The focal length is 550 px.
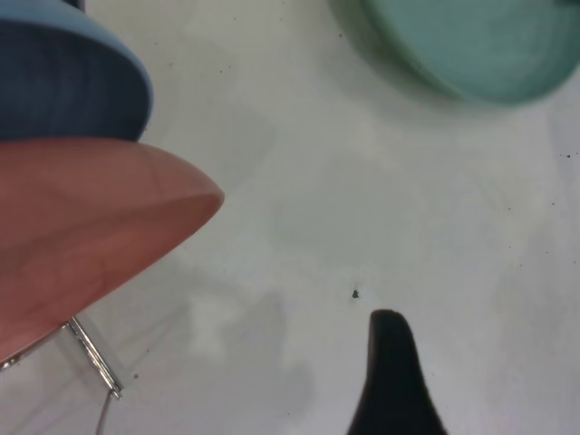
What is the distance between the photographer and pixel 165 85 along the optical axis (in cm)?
28.9

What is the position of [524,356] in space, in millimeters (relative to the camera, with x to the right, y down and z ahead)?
(143, 84, 353)

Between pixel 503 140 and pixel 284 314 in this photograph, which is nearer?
pixel 284 314

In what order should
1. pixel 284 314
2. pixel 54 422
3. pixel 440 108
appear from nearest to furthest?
pixel 54 422 < pixel 284 314 < pixel 440 108

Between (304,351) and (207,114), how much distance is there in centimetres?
13.7

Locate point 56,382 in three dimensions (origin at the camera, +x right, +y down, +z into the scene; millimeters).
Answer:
(-109, 72, 255)

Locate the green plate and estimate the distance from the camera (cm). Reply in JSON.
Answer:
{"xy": [471, 44], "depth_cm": 36.2}

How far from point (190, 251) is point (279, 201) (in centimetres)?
5.6

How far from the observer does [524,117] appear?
375 mm

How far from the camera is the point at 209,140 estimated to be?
0.294 m

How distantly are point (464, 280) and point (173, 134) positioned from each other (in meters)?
0.194

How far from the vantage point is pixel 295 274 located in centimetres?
30.3

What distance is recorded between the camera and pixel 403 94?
1.122 feet

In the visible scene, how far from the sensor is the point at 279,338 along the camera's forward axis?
296mm

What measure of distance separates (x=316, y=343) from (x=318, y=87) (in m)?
0.146

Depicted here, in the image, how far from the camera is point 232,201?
0.967 feet

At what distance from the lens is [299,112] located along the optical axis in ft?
1.034
